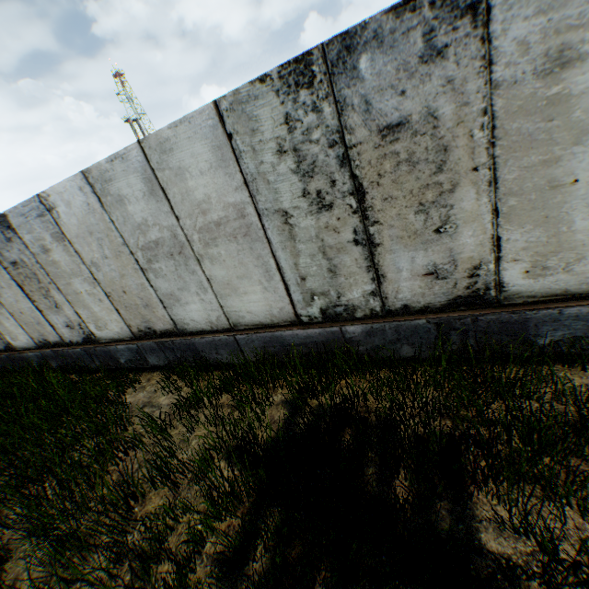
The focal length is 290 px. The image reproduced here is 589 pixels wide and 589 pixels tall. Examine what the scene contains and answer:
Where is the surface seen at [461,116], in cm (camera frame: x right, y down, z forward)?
(146, -155, 257)

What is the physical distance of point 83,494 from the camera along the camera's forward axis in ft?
11.5

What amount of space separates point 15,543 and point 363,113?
252 inches

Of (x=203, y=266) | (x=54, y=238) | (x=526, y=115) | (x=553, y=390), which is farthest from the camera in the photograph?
(x=54, y=238)

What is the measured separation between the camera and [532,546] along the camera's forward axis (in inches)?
85.7

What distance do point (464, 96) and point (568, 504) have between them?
3371 millimetres

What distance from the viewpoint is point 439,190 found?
2908 mm

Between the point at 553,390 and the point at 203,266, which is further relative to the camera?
the point at 203,266

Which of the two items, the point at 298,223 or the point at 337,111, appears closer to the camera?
the point at 337,111

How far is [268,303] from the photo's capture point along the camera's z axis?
4.34 metres

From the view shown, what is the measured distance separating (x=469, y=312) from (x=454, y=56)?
2482 millimetres

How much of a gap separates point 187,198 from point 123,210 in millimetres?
1183

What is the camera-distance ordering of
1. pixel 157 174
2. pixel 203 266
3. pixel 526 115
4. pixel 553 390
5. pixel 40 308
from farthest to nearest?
pixel 40 308, pixel 203 266, pixel 157 174, pixel 553 390, pixel 526 115

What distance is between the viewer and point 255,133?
10.5 ft

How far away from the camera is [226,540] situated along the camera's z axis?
290cm

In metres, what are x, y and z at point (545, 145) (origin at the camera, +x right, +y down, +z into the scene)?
(2.12, -1.26, 2.49)

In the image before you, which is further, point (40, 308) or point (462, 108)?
point (40, 308)

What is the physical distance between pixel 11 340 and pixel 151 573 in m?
8.31

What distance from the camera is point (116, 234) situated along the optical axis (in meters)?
4.61

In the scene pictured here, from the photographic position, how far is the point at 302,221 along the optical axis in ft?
11.6

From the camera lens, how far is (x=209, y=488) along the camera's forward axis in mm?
3162

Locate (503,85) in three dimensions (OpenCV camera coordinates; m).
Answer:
(1.70, -1.70, 2.38)

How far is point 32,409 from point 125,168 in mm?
5463
